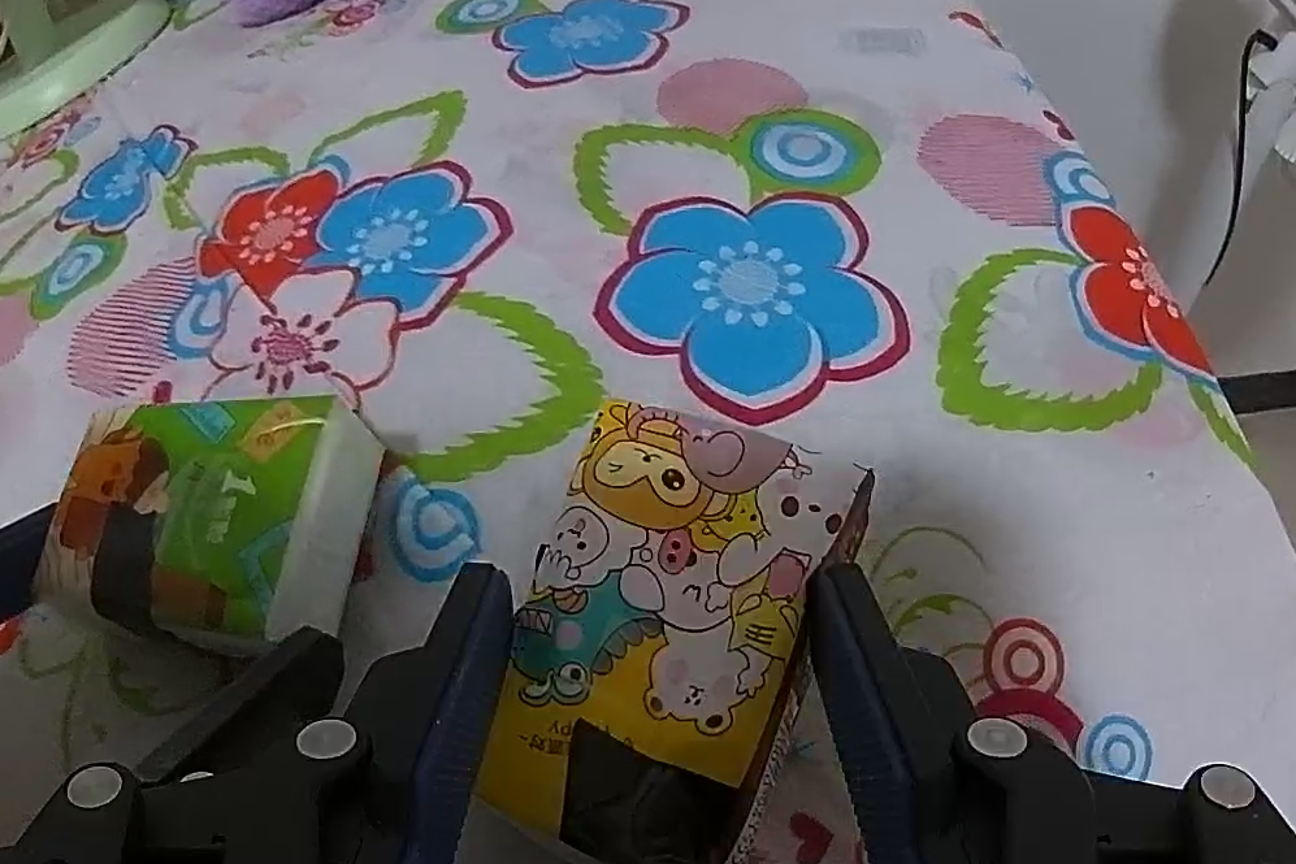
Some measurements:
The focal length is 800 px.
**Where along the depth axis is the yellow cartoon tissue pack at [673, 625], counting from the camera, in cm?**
About 11.6 cm

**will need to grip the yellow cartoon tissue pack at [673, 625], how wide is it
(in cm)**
About 4.4 cm

